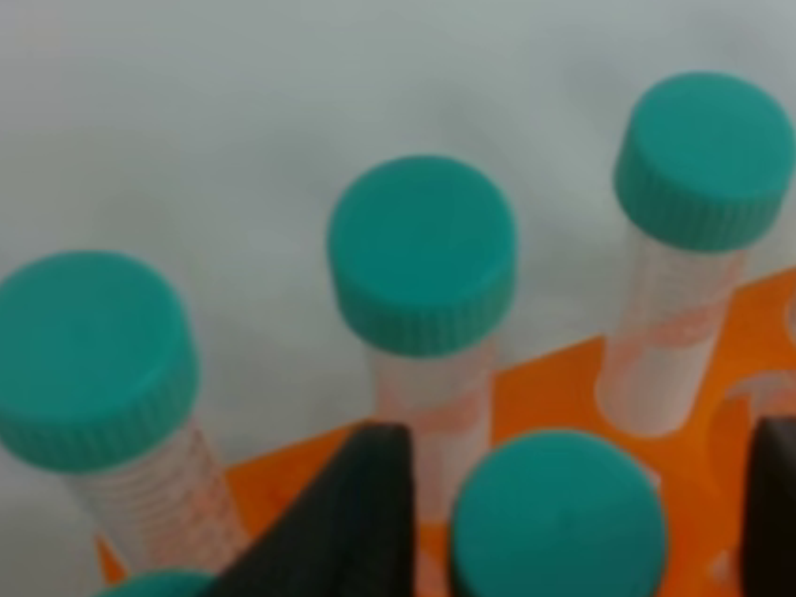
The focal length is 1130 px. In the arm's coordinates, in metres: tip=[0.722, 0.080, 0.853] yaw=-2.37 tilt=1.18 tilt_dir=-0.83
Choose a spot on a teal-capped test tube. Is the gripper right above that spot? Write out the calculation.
Teal-capped test tube: pixel (558, 537)
Going straight down, the gripper lands at: (582, 504)
Error right in the picture ≈ -0.004 m
Error up in the picture ≈ -0.014 m
Picture right, in the arm's axes = (cos(yaw), sin(yaw)) = (cos(-2.37), sin(-2.37)) = (-0.717, -0.697)
Picture up, in the arm's axes = (-sin(yaw), cos(yaw)) = (0.697, -0.717)
Move = error right × picture right + error up × picture up = -0.004 × (-0.717, -0.697) + (-0.014) × (0.697, -0.717) = (-0.007, 0.013) m
Target = tip + move = (0.722, 0.080) + (-0.007, 0.013) = (0.715, 0.093) m
Length of the move = √((-0.007)² + 0.013²) = 0.015 m
Lined up (within 0.02 m)? 0.015 < 0.02, so yes
